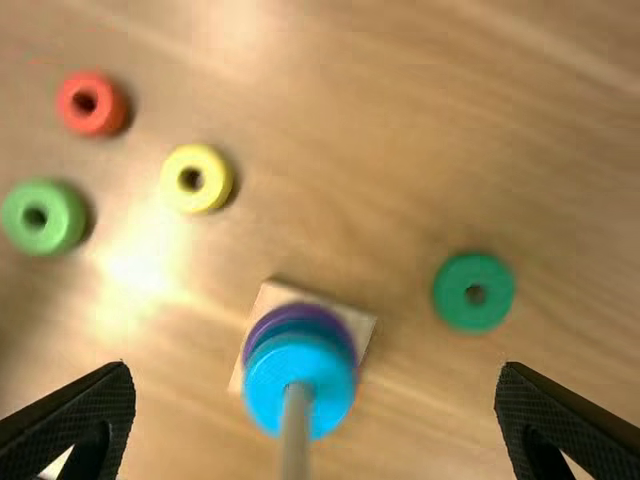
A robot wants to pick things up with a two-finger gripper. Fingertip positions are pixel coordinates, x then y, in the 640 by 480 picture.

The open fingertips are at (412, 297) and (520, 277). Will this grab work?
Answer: Yes

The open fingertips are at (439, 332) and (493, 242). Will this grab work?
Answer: Yes

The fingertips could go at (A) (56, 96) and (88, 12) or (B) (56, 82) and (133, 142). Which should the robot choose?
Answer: B

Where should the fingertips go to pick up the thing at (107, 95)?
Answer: [[83, 148], [114, 66]]

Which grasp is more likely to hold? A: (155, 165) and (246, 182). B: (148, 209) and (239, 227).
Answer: A

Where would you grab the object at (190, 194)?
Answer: [[192, 225], [207, 134]]

